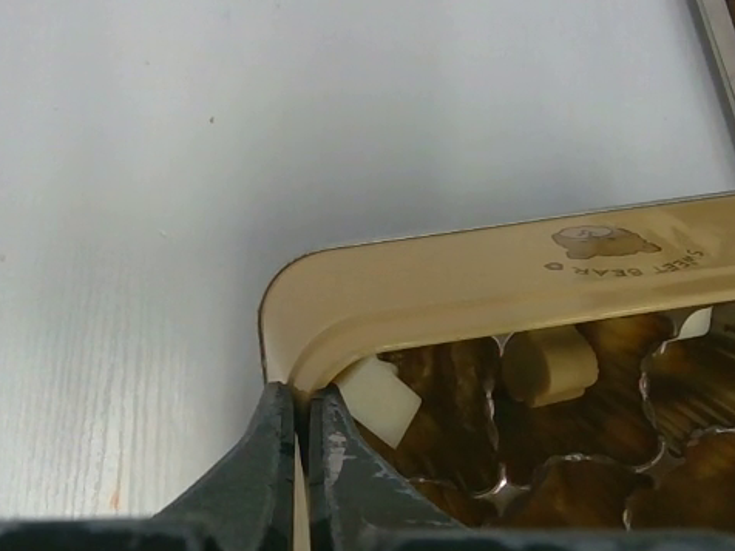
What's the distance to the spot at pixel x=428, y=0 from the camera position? 11.6 in
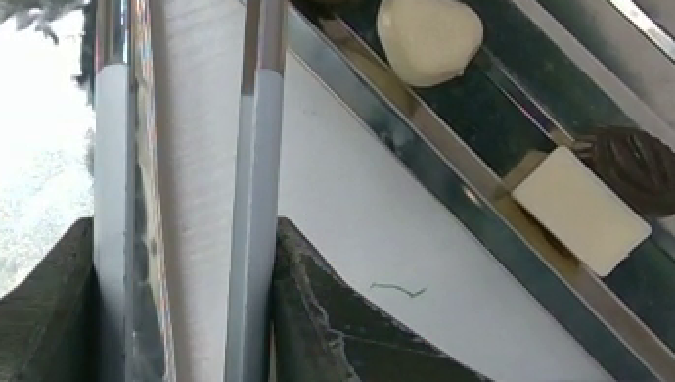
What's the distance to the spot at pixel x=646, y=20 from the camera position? 11.1 in
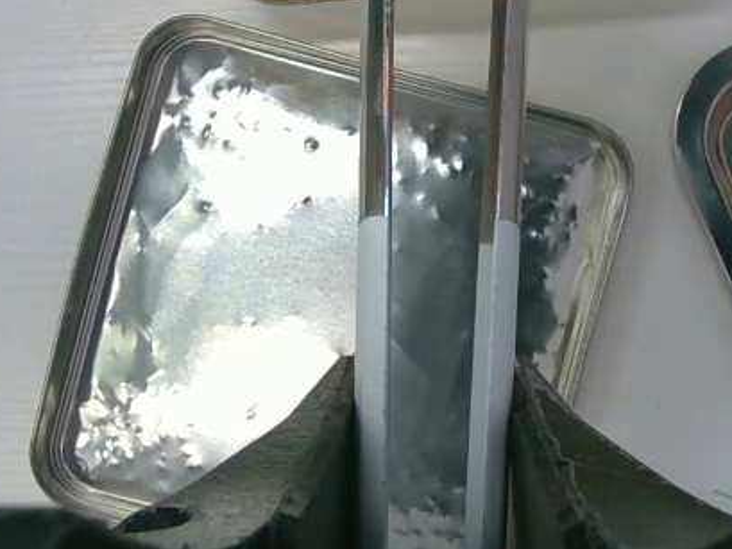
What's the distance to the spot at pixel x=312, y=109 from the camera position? 11.4 in
